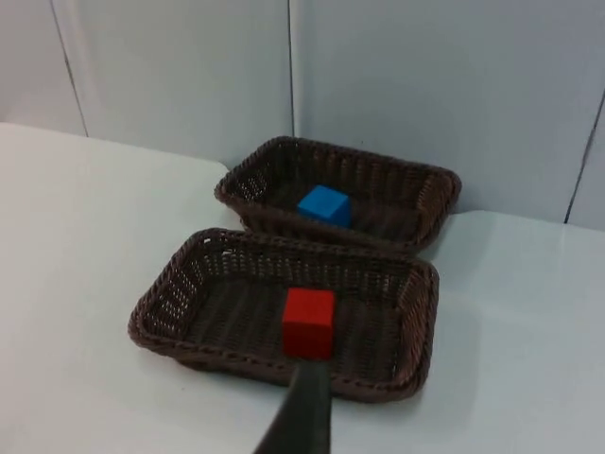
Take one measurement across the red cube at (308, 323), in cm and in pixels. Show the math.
Physical size: about 4.8 cm
Opposite edges: (282, 322), (331, 325)
Size in the image = sqrt((331 - 282)^2 + (325 - 322)^2) = 49 px
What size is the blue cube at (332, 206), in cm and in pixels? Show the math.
Physical size: about 6.2 cm
Opposite edges: (304, 197), (350, 212)
Size in the image = sqrt((350 - 304)^2 + (212 - 197)^2) = 48 px
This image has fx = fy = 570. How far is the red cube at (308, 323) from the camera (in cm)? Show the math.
Depth = focal length * physical size / size in the image = 570 * 4.8 / 49 = 55.8 cm
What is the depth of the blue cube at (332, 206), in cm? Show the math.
Depth = focal length * physical size / size in the image = 570 * 6.2 / 48 = 73.6 cm
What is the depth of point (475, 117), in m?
0.742
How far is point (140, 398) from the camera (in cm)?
57.2
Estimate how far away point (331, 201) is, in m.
0.719
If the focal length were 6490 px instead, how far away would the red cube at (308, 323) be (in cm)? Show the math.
Depth = focal length * physical size / size in the image = 6490 * 4.8 / 49 = 635.8 cm
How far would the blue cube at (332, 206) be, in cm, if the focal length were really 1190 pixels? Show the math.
Depth = focal length * physical size / size in the image = 1190 * 6.2 / 48 = 153.7 cm
